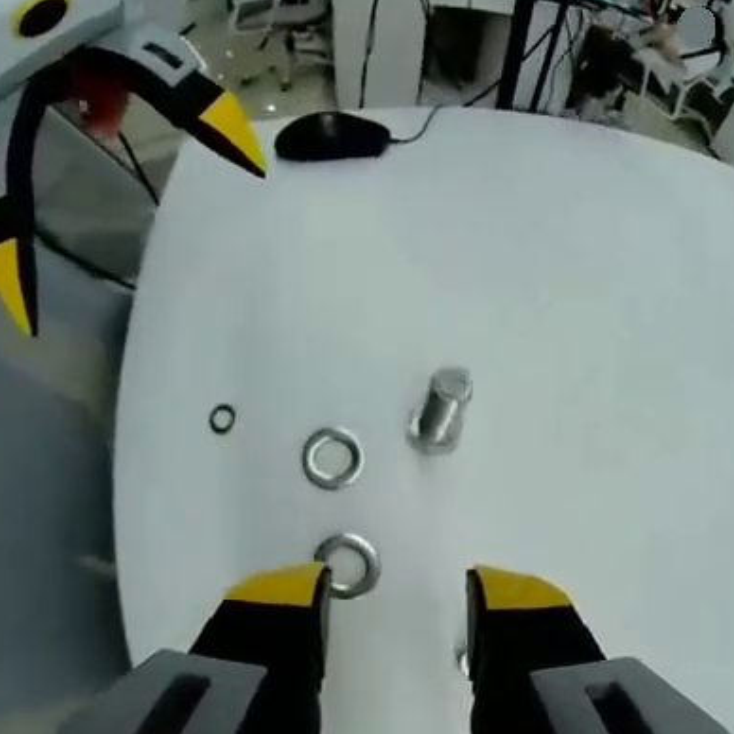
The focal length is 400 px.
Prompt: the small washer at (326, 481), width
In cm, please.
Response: 3.5

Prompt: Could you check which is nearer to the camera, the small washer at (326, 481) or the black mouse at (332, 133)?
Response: small washer

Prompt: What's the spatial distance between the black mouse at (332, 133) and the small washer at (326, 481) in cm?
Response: 31.5

